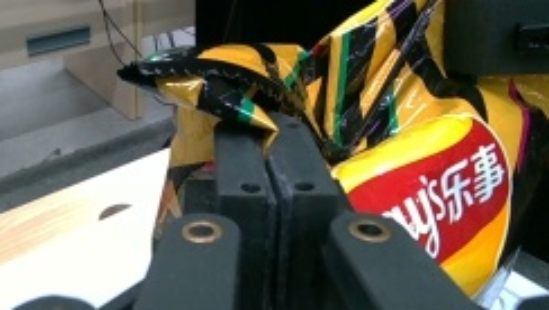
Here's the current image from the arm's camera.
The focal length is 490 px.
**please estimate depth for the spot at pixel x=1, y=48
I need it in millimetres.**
1318 millimetres.

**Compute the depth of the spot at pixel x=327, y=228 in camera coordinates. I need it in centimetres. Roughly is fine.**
8 centimetres.

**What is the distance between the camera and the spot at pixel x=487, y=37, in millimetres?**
158 millimetres.

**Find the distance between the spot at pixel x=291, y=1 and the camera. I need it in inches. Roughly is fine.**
60 inches.

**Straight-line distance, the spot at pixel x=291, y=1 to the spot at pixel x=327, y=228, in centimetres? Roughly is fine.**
152 centimetres.

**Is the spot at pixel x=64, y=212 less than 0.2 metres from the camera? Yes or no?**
No.

